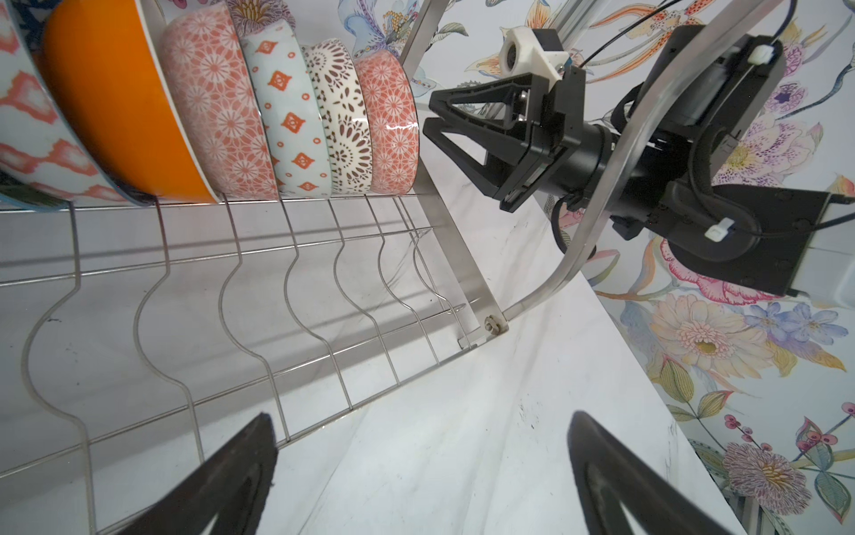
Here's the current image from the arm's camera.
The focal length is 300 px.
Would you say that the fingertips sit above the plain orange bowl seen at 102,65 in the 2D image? No
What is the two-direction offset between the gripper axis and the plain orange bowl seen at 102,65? Left by 14.5 cm, up by 10.0 cm
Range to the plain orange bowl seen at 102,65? About 13.7 cm
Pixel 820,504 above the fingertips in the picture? No
